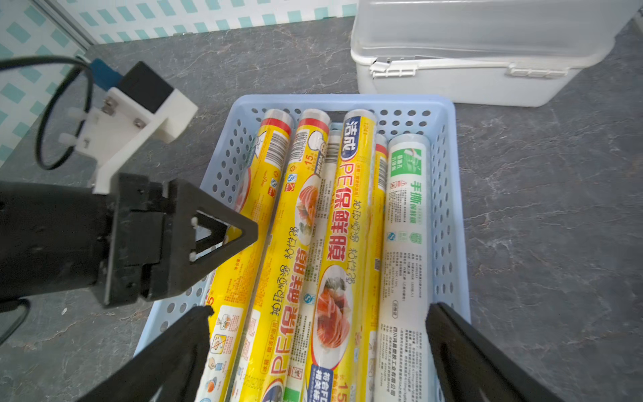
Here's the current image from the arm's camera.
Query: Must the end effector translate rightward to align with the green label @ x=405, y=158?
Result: yes
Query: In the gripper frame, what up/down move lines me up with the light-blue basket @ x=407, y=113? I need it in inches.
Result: 2.0 in up
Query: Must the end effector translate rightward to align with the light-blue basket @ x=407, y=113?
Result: yes
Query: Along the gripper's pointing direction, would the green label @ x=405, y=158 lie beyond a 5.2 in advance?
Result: yes
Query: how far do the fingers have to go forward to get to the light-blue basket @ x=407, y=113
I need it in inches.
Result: around 8.1 in
